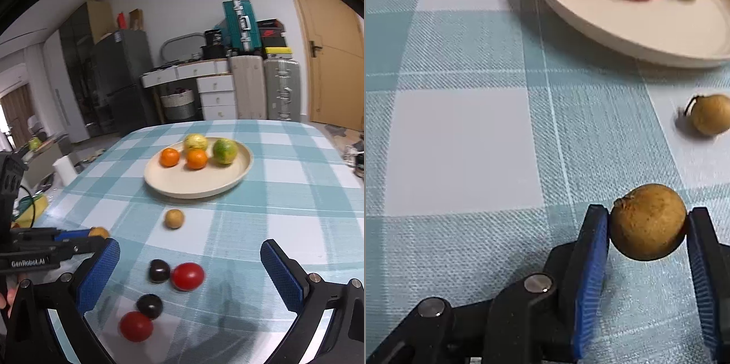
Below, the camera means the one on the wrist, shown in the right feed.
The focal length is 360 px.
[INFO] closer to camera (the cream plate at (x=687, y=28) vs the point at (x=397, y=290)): point at (x=397, y=290)
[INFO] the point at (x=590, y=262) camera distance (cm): 10
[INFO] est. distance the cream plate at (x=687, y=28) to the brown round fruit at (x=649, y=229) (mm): 200
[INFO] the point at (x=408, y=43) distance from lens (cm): 20
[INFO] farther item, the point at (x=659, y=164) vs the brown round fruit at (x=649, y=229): point at (x=659, y=164)
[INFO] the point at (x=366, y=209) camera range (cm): 15
